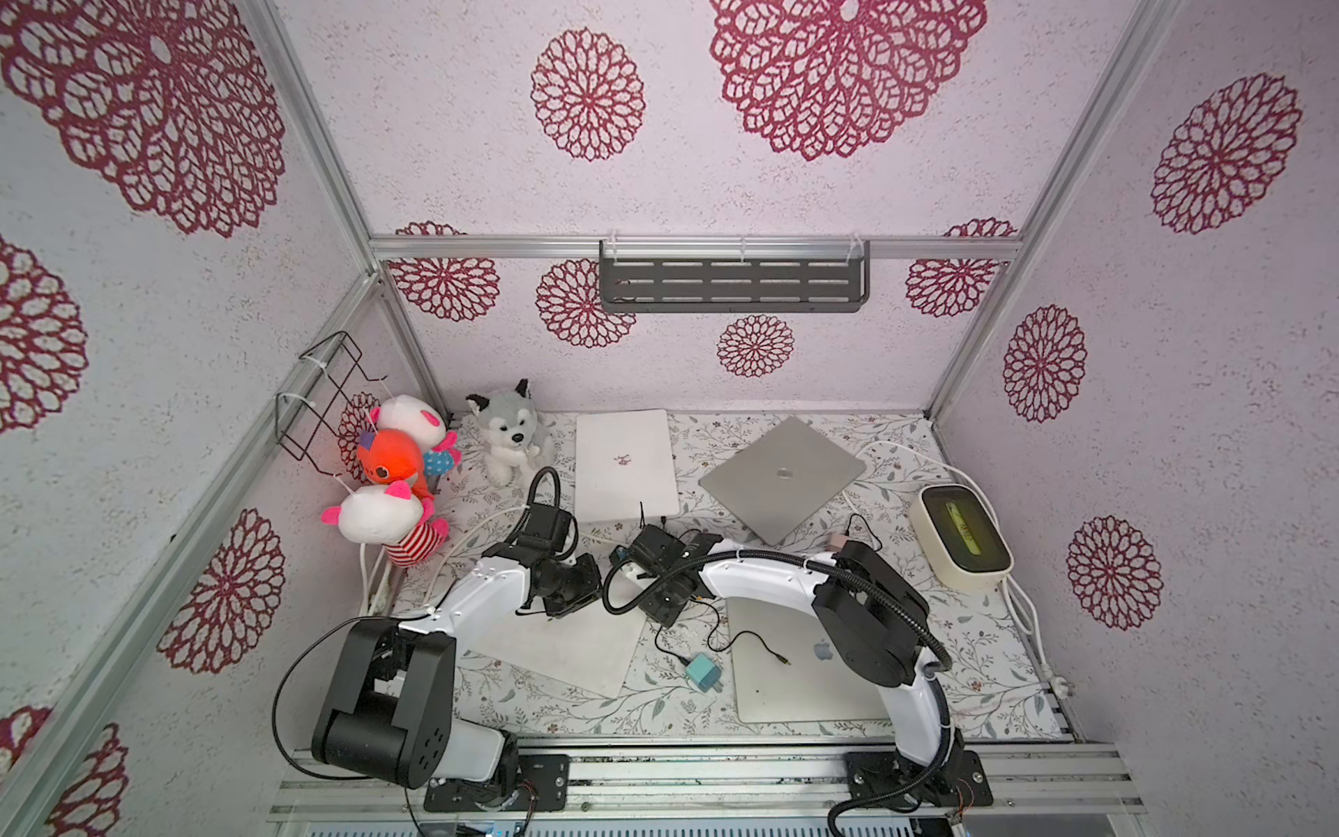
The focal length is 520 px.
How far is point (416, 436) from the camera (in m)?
0.980
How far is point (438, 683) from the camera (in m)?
0.443
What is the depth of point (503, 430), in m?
0.974
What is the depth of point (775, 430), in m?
1.208
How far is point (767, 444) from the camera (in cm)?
118.6
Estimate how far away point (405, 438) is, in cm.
97.3
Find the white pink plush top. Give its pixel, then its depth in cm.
(411, 414), 95.2 cm
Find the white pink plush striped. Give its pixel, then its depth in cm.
(395, 516), 82.1 cm
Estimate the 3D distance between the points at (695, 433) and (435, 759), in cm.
85.8
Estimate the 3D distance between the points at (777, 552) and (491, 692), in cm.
54.2
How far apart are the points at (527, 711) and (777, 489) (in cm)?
62.9
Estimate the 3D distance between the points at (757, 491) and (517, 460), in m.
0.495
